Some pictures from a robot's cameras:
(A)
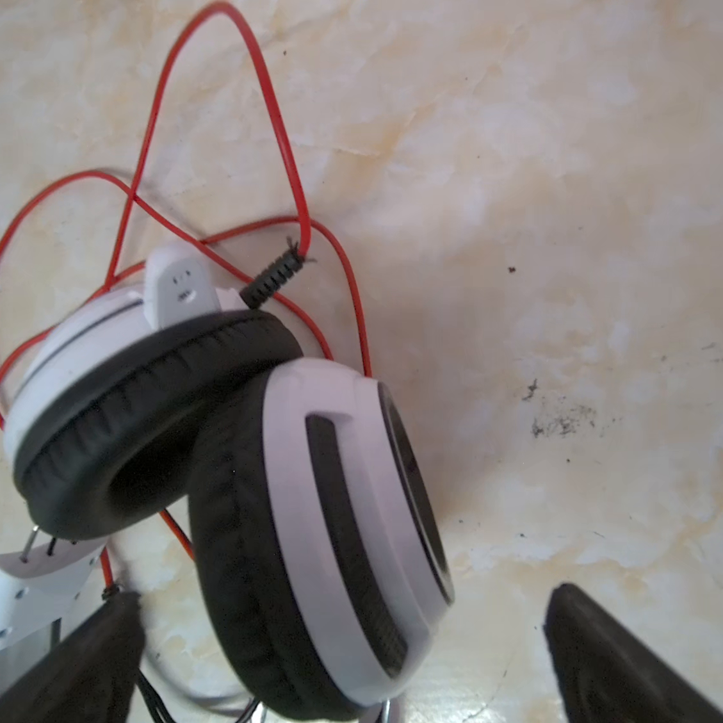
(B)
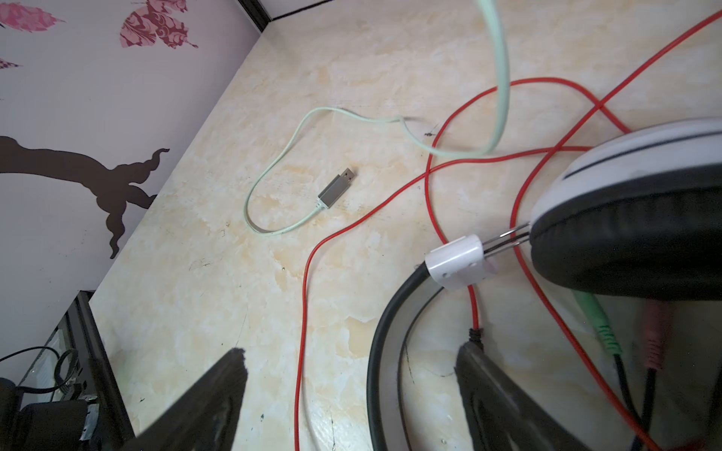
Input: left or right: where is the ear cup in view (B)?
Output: right
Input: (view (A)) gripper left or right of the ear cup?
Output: right
